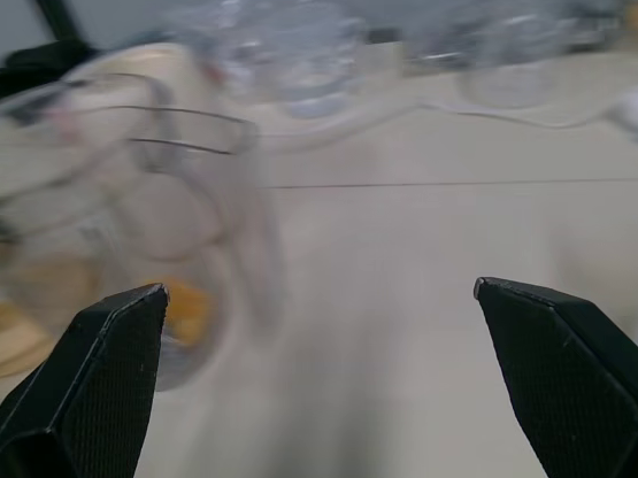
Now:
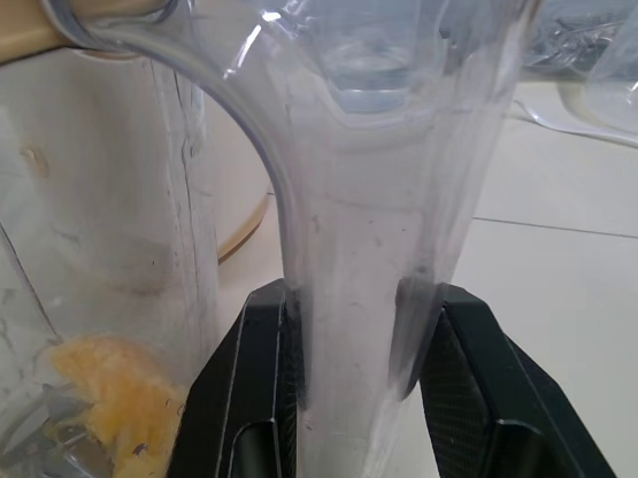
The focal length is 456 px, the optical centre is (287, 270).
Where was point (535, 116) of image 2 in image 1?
[438, 104]
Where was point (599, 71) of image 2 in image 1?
[484, 62]
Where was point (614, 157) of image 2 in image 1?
[488, 128]
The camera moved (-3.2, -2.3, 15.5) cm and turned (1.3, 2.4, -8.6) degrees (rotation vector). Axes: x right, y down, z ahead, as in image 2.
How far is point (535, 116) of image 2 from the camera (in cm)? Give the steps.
In image 1: (438, 104)
Lens distortion: small
Corrected for the turn = (438, 104) rotated by (-1.3, -2.4, 8.6) degrees = (438, 140)
Disparity in x = 438 - 535 = -97 px
Pixels from centre = 438 - 287 = 151 px
Depth = (focal length * move right - pixels from centre * move ahead) / disparity = (456 * (-3.2) - 151 * 15.5) / (-97) = (-1459.2 - 2340.5) / (-97) = -3799.7 / (-97) = 39.2 cm
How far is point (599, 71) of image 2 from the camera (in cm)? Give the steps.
In image 1: (484, 62)
Lens distortion: small
Corrected for the turn = (484, 62) rotated by (-1.3, -2.4, 8.6) degrees = (487, 107)
Disparity in x = 487 - 599 = -112 px
Pixels from centre = 487 - 287 = 200 px
Depth = (focal length * move right - pixels from centre * move ahead) / disparity = (456 * (-3.2) - 200 * 15.5) / (-112) = (-1459.2 - 3100) / (-112) = -4559.2 / (-112) = 40.7 cm
